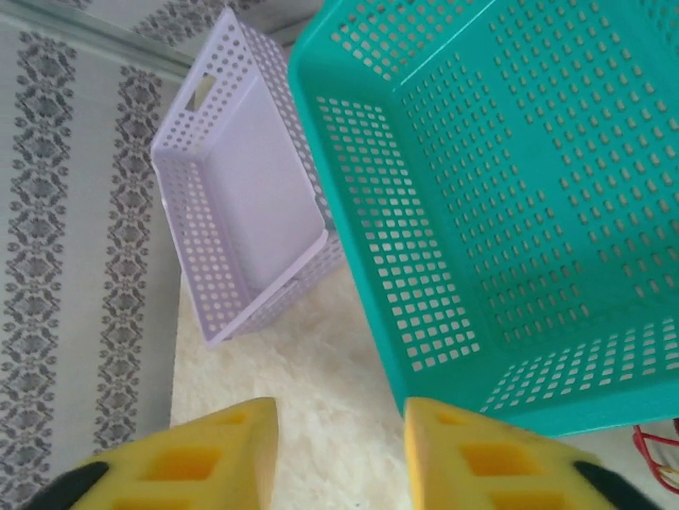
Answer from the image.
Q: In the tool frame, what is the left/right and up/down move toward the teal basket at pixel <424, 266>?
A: The in-plane displacement from the gripper axis to the teal basket at pixel <424, 266> amounts to 0.072 m to the right and 0.085 m down.
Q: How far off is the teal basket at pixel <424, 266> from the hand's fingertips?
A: Around 0.267 m to the teal basket at pixel <424, 266>.
